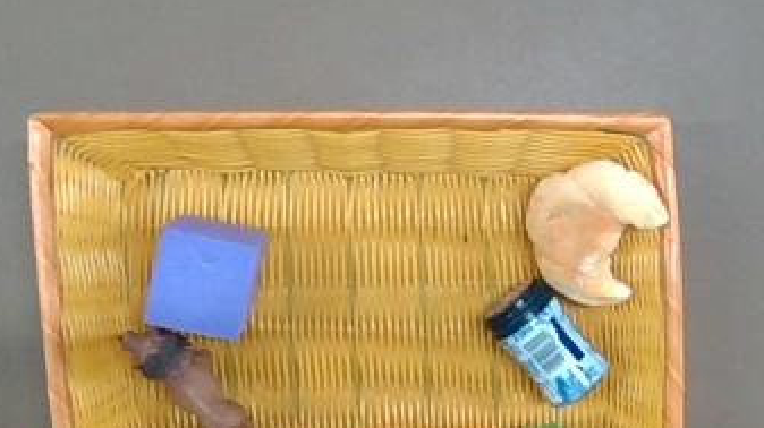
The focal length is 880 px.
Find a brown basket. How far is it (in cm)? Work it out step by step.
Pixel: (393, 211)
Opposite edges: (44, 339), (681, 339)
Apparent size = 681 - 44 = 637 px
True size: about 39.7 cm
Distance = focal length * true size / apparent size = 880 * 39.7 / 637 = 54.8 cm
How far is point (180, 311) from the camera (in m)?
0.539
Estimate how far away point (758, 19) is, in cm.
60.2
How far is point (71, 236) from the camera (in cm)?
54.6
